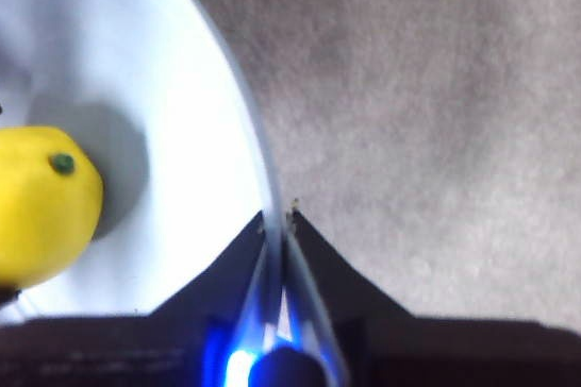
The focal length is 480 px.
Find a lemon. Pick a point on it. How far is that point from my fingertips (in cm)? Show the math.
Where the fingertips would meet: at (281, 245), depth ≈ 12.3 cm
Lemon: at (17, 195), depth ≈ 15.9 cm
Ahead = object depth - fingertip depth = 15.9 - 12.3 = 3.6 cm
Right of the fingertips ≈ -8.7 cm
Down from the fingertips ≈ -0.8 cm
Distance = √(ahead² + right² + down²) = √(3.6² + (-8.7)² + (-0.8)²) = 9.4 cm
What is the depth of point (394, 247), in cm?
22.6
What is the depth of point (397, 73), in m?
0.223
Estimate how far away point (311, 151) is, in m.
0.246
